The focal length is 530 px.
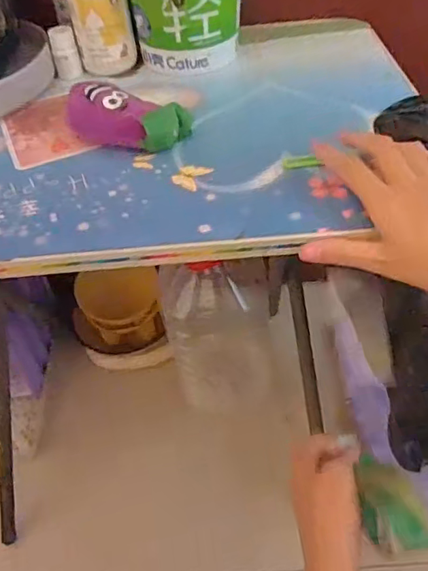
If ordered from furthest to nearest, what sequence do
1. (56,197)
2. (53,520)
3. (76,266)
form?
(53,520)
(56,197)
(76,266)

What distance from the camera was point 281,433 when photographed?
0.888 meters

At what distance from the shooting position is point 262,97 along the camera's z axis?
1.747 feet

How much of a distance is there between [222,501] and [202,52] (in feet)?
2.224

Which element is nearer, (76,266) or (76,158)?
(76,266)

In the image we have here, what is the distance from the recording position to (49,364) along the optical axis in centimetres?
92.5

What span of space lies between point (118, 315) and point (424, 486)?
0.520m

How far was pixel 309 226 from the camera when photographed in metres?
0.394

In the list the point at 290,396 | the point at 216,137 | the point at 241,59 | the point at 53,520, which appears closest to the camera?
the point at 216,137

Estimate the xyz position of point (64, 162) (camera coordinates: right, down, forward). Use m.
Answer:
(-0.136, -0.112, 0.478)

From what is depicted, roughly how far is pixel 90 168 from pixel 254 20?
1.181 feet

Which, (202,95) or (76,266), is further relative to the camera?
(202,95)

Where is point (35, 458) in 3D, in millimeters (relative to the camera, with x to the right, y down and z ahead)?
(-277, 267, 829)

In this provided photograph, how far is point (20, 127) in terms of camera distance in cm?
52.8

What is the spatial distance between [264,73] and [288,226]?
0.810 ft

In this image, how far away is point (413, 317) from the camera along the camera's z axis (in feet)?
1.680

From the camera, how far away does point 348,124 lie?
1.605 feet

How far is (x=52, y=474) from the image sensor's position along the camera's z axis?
0.828 m

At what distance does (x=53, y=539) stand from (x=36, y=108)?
0.616 meters

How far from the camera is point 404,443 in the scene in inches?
21.57

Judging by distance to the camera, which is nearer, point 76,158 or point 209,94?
point 76,158

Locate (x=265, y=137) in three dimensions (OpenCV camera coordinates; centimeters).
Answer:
(4.9, -14.2, 50.4)

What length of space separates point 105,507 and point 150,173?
60.6 cm
